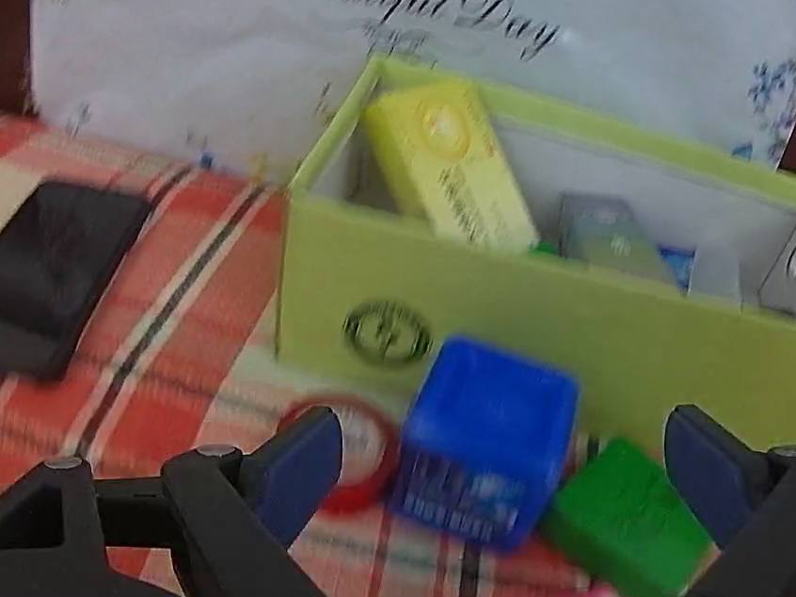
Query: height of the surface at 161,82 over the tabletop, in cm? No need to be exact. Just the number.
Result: 4
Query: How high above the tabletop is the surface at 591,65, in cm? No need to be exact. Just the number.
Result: 11
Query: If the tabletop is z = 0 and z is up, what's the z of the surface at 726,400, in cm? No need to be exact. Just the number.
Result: 4
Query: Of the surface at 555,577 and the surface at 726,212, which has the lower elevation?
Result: surface at 555,577
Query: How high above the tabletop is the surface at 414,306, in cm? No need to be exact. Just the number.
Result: 5
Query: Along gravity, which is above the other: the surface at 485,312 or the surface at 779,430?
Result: surface at 485,312
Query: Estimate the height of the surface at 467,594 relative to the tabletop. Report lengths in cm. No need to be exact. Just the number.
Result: 0
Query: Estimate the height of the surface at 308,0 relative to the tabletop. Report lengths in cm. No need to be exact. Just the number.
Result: 11
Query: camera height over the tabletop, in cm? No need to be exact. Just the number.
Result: 23
